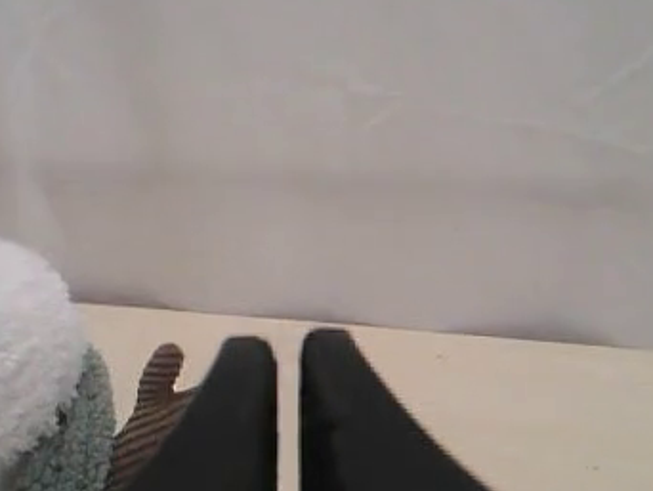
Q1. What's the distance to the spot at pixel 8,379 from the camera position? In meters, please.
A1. ~0.336m

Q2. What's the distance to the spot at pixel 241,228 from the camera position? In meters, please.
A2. ~0.737m

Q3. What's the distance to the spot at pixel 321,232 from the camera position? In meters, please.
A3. ~0.727m

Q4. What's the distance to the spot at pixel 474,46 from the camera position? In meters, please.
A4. ~0.656m

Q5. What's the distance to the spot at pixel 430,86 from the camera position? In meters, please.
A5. ~0.671m

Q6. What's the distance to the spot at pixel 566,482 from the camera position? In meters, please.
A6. ~0.560m

